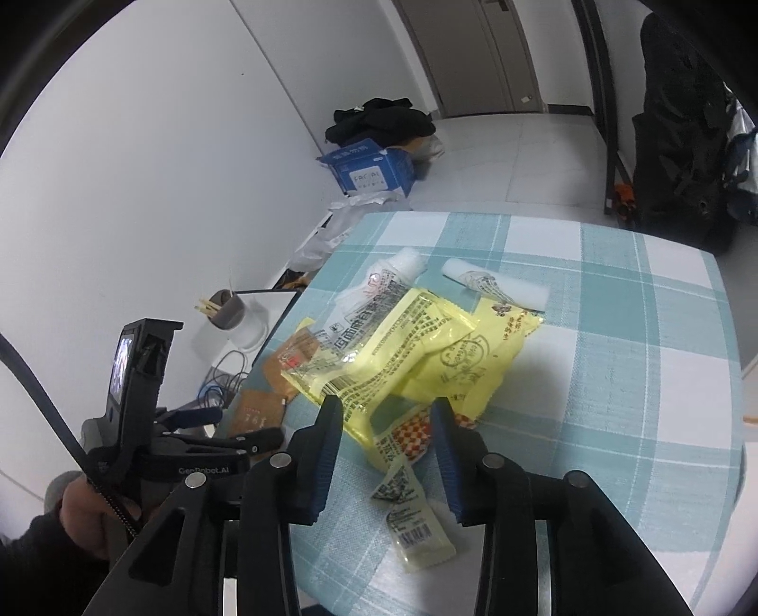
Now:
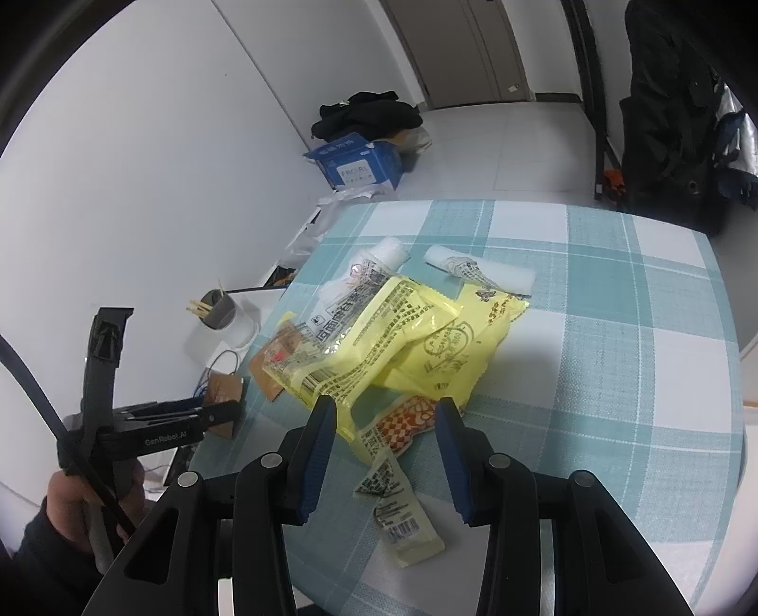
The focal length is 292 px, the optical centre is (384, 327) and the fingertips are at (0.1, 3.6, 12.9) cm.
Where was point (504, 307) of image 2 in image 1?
[519, 322]
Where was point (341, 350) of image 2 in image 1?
[360, 359]
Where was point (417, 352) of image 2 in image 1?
[433, 363]
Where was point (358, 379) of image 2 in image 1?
[378, 388]
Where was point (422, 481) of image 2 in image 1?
[435, 488]
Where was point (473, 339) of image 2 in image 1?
[490, 353]
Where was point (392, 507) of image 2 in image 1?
[405, 513]
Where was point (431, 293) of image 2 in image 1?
[449, 305]
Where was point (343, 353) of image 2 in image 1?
[362, 362]
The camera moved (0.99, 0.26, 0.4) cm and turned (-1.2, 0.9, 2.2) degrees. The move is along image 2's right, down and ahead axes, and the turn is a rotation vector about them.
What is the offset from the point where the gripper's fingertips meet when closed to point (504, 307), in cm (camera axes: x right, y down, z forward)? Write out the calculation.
Match in image 1: (519, 322)
Lens distortion: too large to triangulate
Depth by eye: about 17.9 cm
Right of the camera: about 7.8 cm
Down from the camera: about -1.3 cm
Offset = (right, down, depth) - fingertips = (7.8, -1.3, 17.9) - (0.1, 3.6, 12.9) = (7.7, -4.9, 5.0) cm
Would the fingertips close on that exact spot? no
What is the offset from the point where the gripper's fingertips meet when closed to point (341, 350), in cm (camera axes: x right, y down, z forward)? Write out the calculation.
Match in image 1: (360, 359)
Lens distortion: small
Without the rotation = (360, 359) rotated by (1.2, -0.9, -2.2) degrees = (357, 354)
Parallax in x = 357 - 341 = 16 px
Pixels from centre = 357 - 384 = -27 px
Depth = (focal length * move right - pixels from centre * move ahead) / parallax = (292 * 0.99 - (-27) * 0.4) / 16 = (289.08 - (-10.8)) / 16 = 299.88 / 16 = 18.7 cm
Right of the camera = (x - centre x) * depth / focal length = (341 - 384) * 18.7 / 292 = -2.8 cm
Down from the camera = (y - centre y) * depth / focal length = (350 - 327) * 18.7 / 292 = 1.5 cm
Offset = (right, down, depth) - fingertips = (-2.8, 1.5, 18.7) - (0.1, 3.6, 12.9) = (-2.9, -2.1, 5.8) cm
Would the fingertips close on that exact spot? no
